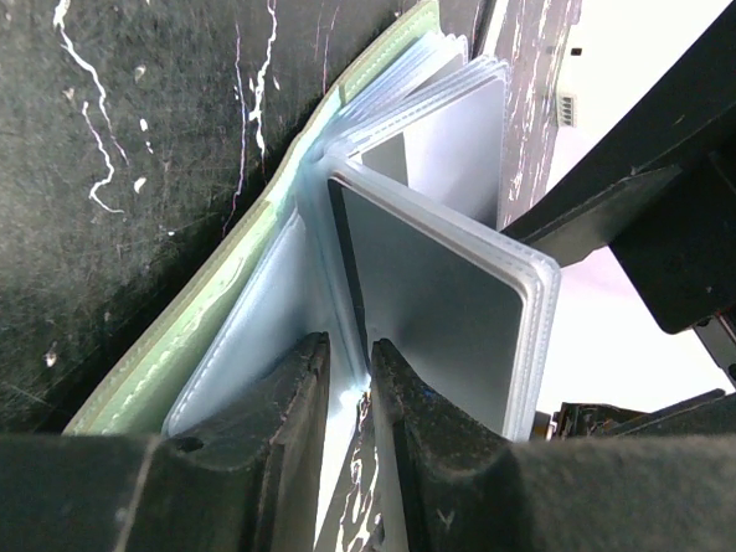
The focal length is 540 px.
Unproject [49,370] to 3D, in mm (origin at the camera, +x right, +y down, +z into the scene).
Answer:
(-46, 14, 76)

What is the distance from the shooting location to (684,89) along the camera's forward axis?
0.138 metres

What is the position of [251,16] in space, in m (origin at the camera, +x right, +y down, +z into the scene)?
(-0.022, -0.048, 0.100)

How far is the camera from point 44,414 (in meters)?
0.076

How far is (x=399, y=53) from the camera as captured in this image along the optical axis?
15.4 centimetres

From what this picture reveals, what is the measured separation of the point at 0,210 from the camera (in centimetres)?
6.5

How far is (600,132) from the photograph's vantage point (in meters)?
0.640

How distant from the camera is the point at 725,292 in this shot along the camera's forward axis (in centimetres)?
16.3

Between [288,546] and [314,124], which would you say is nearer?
[288,546]

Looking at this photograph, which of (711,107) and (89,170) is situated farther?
(711,107)

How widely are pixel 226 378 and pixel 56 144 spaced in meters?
0.049

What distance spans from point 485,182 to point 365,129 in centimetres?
5.2

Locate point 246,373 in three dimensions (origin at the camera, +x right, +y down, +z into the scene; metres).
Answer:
(-0.024, 0.020, 0.106)

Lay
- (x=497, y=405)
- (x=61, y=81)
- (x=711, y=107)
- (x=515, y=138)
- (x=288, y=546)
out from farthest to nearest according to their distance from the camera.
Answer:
(x=515, y=138) → (x=711, y=107) → (x=497, y=405) → (x=288, y=546) → (x=61, y=81)

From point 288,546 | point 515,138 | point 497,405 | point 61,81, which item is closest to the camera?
point 61,81

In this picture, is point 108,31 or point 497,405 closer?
point 108,31

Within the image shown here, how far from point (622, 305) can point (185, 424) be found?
0.696 m

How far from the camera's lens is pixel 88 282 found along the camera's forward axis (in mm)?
79

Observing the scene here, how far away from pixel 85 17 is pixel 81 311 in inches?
1.61

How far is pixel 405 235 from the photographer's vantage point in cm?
10.9

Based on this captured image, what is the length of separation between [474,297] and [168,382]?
57 mm

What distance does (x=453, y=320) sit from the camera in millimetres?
111

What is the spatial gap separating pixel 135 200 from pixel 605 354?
0.729m
